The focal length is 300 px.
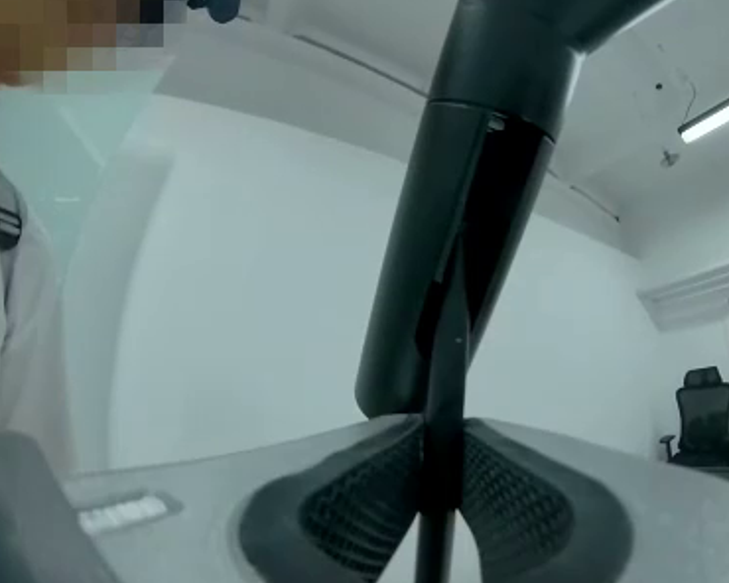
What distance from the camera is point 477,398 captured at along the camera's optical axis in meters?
1.413

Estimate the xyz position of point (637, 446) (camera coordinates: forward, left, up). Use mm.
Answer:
(1778, -2306, -1451)

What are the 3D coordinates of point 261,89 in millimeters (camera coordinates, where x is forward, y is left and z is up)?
(1671, 707, 1246)

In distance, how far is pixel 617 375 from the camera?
6.202 feet

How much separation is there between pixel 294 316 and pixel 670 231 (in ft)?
12.886

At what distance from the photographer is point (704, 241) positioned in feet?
6.072

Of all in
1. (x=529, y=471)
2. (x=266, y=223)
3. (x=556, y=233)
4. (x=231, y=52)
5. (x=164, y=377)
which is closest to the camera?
(x=529, y=471)

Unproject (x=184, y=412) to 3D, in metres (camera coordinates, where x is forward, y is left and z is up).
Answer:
(1.001, 0.655, -0.427)

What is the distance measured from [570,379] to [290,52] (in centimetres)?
305.6

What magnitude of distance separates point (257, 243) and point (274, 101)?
106.2cm

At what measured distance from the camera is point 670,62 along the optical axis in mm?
1162

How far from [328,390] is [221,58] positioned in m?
2.115

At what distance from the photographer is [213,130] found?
1.339 metres

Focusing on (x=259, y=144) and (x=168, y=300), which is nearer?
(x=168, y=300)

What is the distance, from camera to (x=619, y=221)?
9.450 feet

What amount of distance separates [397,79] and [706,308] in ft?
12.938

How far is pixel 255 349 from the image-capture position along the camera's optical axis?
45.12 inches

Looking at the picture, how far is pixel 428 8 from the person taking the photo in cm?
158.5

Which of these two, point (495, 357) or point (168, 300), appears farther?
point (495, 357)

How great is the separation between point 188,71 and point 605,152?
3498mm

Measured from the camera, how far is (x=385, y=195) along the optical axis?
157.5cm

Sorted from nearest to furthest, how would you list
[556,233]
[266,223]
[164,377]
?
[164,377], [266,223], [556,233]

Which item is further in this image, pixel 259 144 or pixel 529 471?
pixel 259 144
